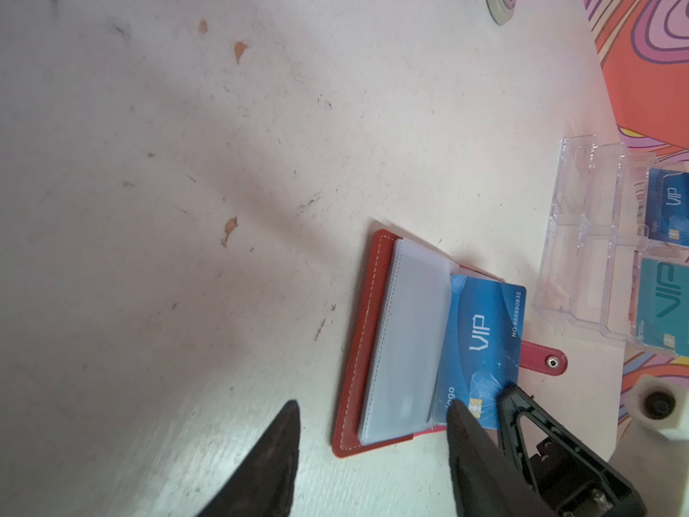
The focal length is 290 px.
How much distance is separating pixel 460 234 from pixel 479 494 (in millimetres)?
155

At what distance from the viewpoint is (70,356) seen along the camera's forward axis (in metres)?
0.091

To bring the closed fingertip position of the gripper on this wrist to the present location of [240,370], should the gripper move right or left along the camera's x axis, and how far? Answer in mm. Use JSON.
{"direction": "left", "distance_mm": 49}

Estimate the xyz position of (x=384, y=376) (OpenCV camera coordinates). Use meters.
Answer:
(0.021, 0.055, 0.144)

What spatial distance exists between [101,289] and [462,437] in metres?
0.112

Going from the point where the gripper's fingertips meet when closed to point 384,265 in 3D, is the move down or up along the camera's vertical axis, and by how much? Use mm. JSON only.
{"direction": "up", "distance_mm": 46}

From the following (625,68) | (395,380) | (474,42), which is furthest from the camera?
(625,68)

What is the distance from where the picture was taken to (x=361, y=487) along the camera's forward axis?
0.151m

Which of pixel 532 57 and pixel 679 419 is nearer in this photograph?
pixel 679 419

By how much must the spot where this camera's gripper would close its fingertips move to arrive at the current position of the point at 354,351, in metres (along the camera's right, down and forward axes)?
(-0.004, -0.007, 0.044)

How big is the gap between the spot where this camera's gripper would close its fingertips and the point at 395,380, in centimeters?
5.8

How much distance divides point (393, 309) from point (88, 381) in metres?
0.114

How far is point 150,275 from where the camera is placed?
0.330 feet

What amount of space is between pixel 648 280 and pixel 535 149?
17.3cm

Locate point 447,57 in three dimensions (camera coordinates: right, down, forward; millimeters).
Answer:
(69, -125, 185)

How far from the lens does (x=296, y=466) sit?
0.094 m

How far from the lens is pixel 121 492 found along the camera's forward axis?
0.322 feet

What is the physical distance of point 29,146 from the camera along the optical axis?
85 millimetres

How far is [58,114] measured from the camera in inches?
3.46

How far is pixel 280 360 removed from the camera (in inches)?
4.93

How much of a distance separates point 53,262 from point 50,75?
48 millimetres

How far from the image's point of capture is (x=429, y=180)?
0.582 ft

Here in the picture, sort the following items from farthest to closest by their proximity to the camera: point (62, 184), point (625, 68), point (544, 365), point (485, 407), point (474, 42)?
1. point (625, 68)
2. point (544, 365)
3. point (474, 42)
4. point (485, 407)
5. point (62, 184)

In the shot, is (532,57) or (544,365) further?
(532,57)

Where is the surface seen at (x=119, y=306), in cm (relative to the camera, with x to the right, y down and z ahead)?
(-6.8, 1.4, 9.6)

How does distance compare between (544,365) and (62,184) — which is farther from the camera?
(544,365)

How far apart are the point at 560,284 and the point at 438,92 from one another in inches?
9.06
